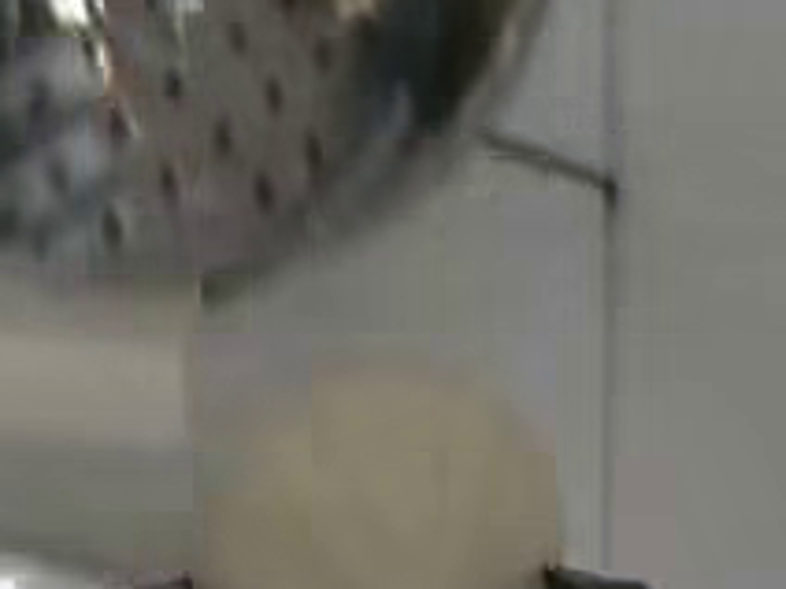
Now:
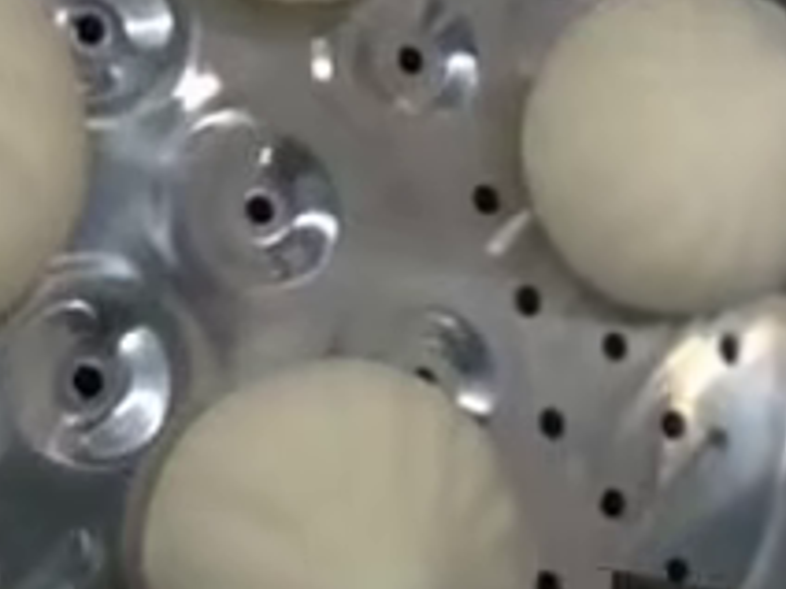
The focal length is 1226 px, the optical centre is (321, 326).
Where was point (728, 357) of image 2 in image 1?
[358, 6]
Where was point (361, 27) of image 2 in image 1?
out of view
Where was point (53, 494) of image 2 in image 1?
out of view
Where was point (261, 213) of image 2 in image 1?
out of view
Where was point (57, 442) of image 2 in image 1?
out of view
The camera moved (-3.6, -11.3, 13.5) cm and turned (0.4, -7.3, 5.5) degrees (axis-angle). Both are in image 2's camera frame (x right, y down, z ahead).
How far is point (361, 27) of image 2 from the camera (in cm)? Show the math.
Match in image 1: out of view, so can't triangulate
Depth ≈ 27.0 cm
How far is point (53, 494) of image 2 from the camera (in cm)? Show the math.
Match in image 1: out of view, so can't triangulate
Depth ≈ 23.7 cm
